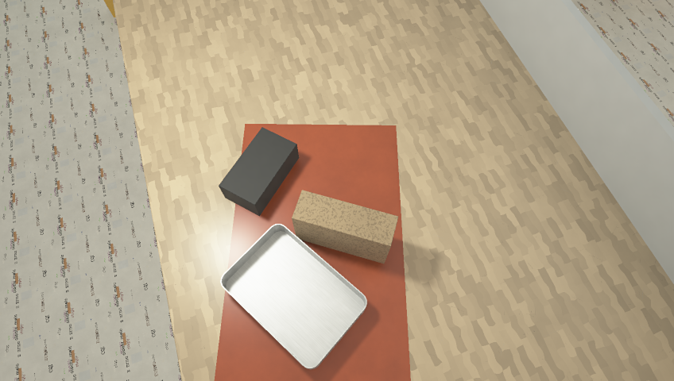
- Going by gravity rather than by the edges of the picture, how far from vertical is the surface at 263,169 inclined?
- around 90 degrees
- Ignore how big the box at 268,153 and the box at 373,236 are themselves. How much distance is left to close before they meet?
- around 8.3 centimeters
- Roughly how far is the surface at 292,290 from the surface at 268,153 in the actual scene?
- around 29.2 centimeters
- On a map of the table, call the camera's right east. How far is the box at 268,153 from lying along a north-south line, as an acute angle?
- around 28 degrees
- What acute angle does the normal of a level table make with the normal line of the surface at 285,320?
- around 0 degrees
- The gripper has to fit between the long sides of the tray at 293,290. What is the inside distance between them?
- around 16.5 centimeters
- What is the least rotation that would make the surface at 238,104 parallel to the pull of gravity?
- around 90 degrees
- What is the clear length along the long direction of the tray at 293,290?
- around 24.4 centimeters
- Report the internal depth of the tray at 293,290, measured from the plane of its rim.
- around 3.9 centimeters
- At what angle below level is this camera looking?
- around 65 degrees
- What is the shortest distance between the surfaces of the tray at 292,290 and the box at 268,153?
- around 5.1 centimeters
